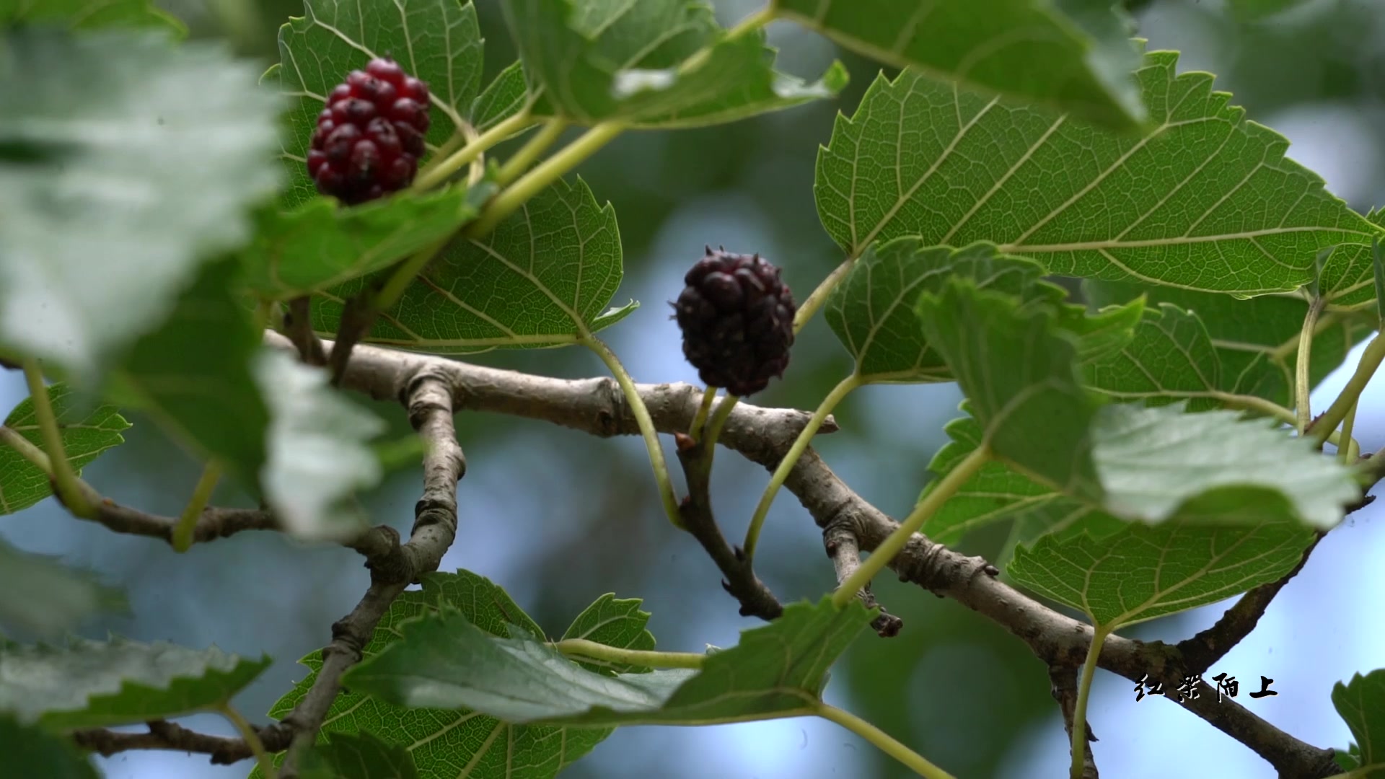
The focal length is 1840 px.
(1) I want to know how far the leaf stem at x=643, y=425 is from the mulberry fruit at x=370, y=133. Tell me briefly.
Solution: roughly 53 millimeters
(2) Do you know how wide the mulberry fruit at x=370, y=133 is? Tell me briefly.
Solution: Something like 16 millimeters.
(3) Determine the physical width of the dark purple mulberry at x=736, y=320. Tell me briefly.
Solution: I'd put it at 14 millimeters.
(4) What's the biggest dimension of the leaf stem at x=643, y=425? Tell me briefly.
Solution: Around 28 millimeters long.
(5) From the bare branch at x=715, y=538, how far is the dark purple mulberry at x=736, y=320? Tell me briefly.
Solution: Around 28 millimeters, point to point.
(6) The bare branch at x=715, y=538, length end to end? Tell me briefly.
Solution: About 25 millimeters, I think.
